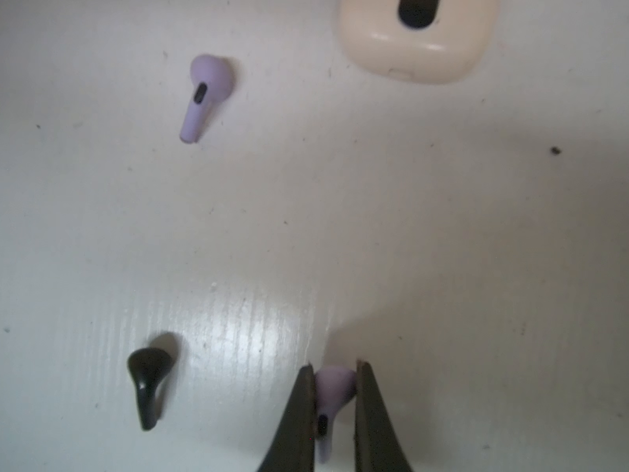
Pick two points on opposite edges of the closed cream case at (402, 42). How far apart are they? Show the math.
Actual span: about 5.0 cm
Edge pixels: (340, 42), (488, 42)
Span in pixels = 488 - 340 = 148 px
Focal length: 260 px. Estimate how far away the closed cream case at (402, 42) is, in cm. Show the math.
Depth = focal length * actual span / span in pixels = 260 * 5.0 / 148 = 8.8 cm
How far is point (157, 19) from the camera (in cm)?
11.1
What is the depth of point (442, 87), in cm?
10.3
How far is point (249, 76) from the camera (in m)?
0.11
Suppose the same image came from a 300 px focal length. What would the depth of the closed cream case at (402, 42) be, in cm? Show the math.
Depth = focal length * actual span / span in pixels = 300 * 5.0 / 148 = 10.1 cm
